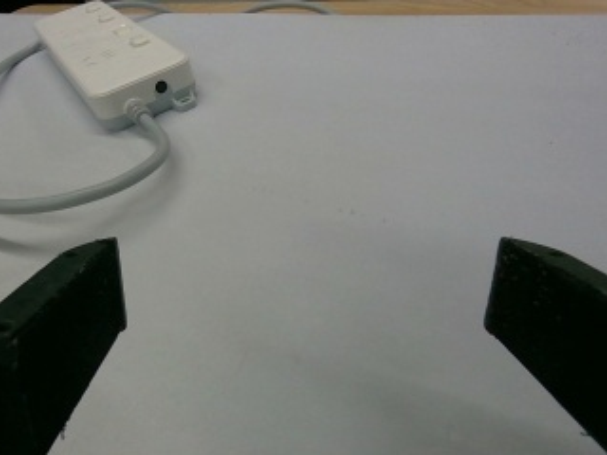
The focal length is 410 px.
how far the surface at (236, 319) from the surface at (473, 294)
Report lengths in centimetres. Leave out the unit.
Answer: 8.7
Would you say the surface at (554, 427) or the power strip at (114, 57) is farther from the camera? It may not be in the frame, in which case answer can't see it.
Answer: power strip at (114, 57)
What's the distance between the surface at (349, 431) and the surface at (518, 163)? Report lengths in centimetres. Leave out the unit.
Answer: 14.8
